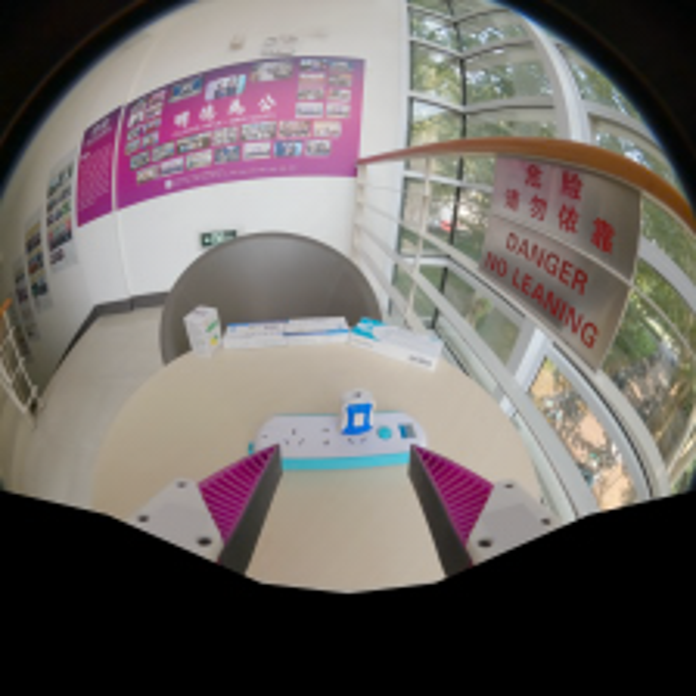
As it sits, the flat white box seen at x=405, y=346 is 1in tall.
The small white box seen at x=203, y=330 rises 3in from the work surface.
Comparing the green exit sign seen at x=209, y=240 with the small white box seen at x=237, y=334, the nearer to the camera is the small white box.
